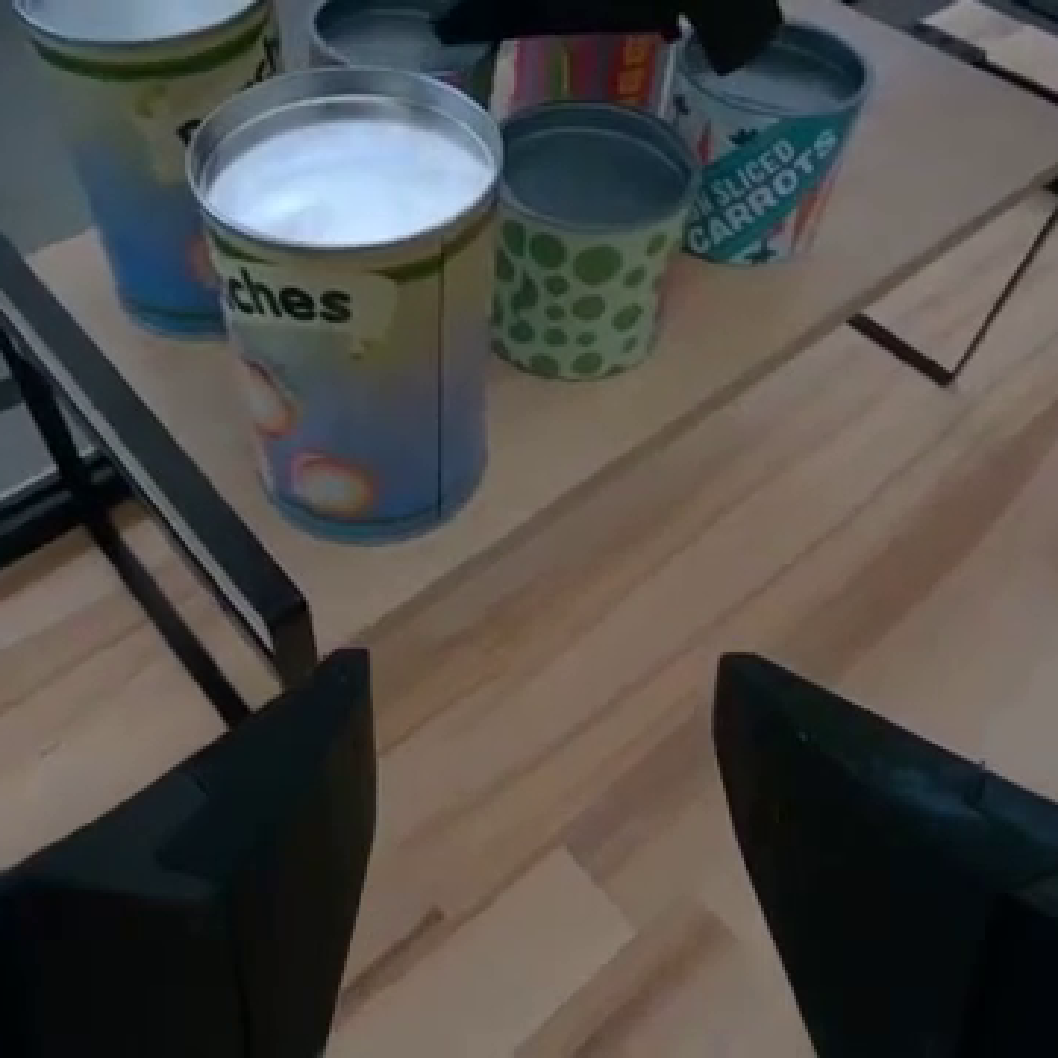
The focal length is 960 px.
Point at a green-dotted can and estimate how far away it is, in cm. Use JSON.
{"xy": [592, 239], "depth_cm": 25.2}
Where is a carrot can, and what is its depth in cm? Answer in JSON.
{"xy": [777, 148], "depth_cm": 29.6}
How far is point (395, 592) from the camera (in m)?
0.252
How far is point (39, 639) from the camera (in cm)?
41.1
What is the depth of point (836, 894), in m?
0.079
